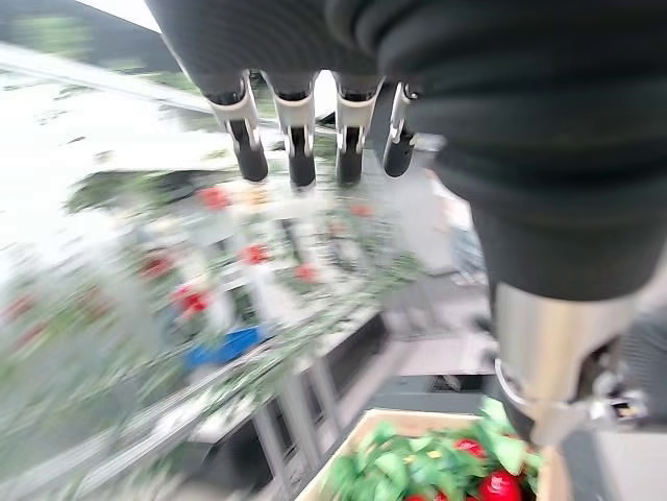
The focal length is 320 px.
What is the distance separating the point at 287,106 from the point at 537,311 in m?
0.12

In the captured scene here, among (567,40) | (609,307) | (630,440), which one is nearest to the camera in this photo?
(567,40)

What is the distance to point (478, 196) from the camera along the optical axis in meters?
0.06

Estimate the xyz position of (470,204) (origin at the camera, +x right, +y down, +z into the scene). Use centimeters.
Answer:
(2.7, -1.3, 6.7)

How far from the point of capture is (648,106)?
46 millimetres

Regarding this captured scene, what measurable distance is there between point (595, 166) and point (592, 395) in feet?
0.31

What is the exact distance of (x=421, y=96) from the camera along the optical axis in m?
0.06

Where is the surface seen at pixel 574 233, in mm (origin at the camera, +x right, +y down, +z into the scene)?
(44, -7, 61)

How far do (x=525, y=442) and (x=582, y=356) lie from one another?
84 millimetres

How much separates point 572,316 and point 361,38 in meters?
0.07

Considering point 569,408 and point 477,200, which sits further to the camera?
point 569,408

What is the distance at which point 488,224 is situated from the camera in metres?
0.07

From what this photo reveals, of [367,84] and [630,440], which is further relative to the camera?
[630,440]

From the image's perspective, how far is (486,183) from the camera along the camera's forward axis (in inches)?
2.43

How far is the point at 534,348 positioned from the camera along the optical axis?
0.298 ft

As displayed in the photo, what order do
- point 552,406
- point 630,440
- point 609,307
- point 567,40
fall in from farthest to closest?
1. point 630,440
2. point 552,406
3. point 609,307
4. point 567,40

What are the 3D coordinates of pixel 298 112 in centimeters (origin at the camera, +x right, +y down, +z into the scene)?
(-1.8, -6.6, 13.8)

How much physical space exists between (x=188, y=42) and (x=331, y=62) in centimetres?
3.3

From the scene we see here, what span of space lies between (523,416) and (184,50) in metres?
0.16

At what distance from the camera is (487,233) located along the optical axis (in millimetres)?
72

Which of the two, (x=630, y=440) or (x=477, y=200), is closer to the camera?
(x=477, y=200)

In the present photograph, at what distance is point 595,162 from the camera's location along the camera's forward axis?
53mm

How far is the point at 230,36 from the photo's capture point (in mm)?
72
